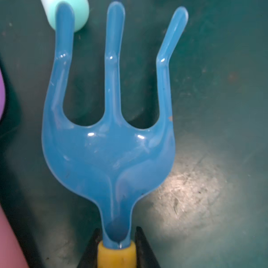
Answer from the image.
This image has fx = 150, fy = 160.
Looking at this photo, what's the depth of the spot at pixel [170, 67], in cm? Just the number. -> 11.0
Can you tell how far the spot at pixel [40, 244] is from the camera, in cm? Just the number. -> 9.5
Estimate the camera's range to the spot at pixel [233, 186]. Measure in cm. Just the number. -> 11.5
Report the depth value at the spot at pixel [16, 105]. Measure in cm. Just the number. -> 9.5
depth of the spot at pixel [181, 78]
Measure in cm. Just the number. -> 11.1
